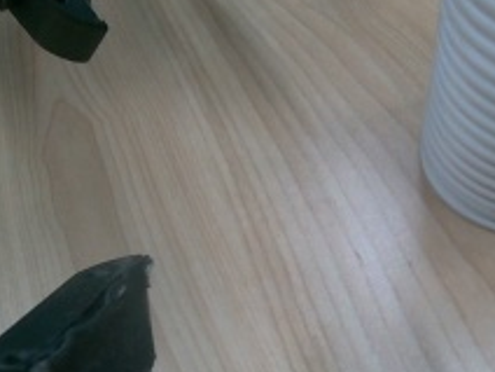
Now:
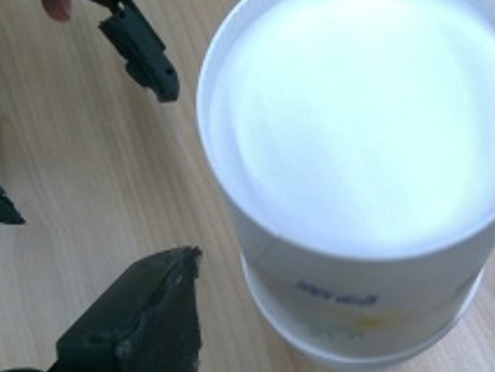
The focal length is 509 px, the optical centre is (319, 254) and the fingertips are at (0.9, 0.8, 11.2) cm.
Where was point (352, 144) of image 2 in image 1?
out of view
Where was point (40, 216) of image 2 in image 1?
[82, 110]
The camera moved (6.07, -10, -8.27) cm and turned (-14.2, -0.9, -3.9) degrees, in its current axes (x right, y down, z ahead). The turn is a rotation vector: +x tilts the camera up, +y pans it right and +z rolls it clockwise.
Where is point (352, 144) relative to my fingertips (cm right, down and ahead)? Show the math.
Match in image 1: out of view, so can't triangulate
Estimated depth ≈ 10.0 cm
Right of the camera = (x - centre x) · depth / focal length = (352 - 319) · 10.0 / 509 = 0.6 cm
Down from the camera = (y - centre y) · depth / focal length = (144 - 254) · 10.0 / 509 = -2.2 cm
Offset = (right, down, depth) - fingertips = (0.6, -2.2, 10.0) - (0.9, 0.8, 11.2) = (-0.3, -3.0, -1.2) cm
Between the fingers? no
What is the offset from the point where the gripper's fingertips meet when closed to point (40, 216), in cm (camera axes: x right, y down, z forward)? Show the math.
Match in image 1: (82, 110)
Lens distortion: small
Corrected for the turn = (82, 110) rotated by (14.2, 0.9, 3.9) degrees = (81, -56)
Parallax in y = -56 - 216 = -272 px
Pixels from centre = -56 - 254 = -310 px
Depth = (focal length · move down - pixels from centre · move ahead) / parallax = (509 · (-10) - (-310) · (-8.27)) / (-272) = (-5090 - 2563.7) / (-272) = -7653.7 / (-272) = 28.1 cm
Right of the camera = (x - centre x) · depth / focal length = (40 - 319) · 28.1 / 509 = -15.4 cm
Down from the camera = (y - centre y) · depth / focal length = (216 - 254) · 28.1 / 509 = -2.1 cm
Offset = (right, down, depth) - fingertips = (-15.4, -2.1, 28.1) - (0.9, 0.8, 11.2) = (-16.3, -2.9, 16.9) cm
Between the fingers? no
